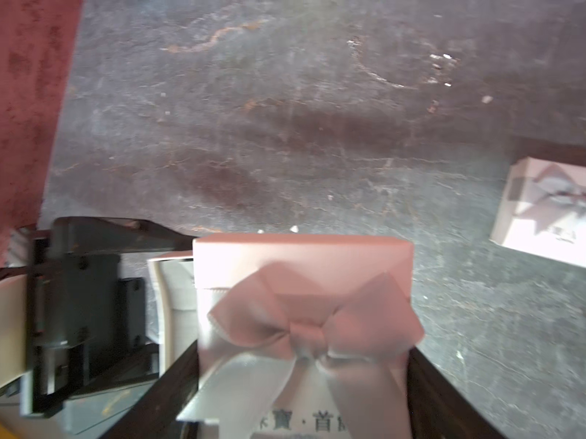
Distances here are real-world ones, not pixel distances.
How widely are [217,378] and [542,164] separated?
0.278 m

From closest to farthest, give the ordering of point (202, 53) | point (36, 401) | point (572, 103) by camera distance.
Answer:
point (36, 401) < point (572, 103) < point (202, 53)

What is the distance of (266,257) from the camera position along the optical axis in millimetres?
75

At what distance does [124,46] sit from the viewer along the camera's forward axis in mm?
412

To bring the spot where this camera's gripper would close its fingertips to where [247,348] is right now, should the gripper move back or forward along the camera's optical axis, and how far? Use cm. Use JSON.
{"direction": "back", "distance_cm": 2.3}

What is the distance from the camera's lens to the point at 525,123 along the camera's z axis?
0.233m

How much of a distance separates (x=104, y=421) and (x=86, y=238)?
0.320 ft

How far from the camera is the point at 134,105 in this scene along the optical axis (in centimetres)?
40.7

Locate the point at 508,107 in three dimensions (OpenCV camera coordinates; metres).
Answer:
(0.212, -0.103, 0.237)

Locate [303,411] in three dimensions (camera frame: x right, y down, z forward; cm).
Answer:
(0.3, 5.4, 7.6)

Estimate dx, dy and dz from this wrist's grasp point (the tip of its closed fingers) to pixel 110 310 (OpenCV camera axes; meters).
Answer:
(-0.130, 0.010, 0.080)

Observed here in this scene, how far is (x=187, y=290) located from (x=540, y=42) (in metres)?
0.363

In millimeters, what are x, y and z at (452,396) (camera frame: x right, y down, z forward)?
(44, 45, 67)

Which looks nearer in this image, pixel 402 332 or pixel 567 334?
pixel 402 332

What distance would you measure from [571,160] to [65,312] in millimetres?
408

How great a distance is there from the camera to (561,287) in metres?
0.227

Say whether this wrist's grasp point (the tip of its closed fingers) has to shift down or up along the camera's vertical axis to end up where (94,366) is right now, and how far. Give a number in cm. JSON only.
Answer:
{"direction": "down", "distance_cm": 4.1}

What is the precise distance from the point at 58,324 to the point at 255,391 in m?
0.140

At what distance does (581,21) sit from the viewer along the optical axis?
0.216m

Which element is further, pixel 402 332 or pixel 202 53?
pixel 202 53

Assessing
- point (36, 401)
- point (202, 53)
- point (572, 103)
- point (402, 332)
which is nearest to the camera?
point (402, 332)

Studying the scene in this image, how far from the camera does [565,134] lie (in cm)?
22.3

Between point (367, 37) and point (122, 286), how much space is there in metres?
0.335

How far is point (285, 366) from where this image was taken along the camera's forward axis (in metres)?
0.071

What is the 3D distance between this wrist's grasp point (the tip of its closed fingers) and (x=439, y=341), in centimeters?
23.8

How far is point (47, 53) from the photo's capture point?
1.590ft

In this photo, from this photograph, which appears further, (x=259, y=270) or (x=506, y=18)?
(x=506, y=18)
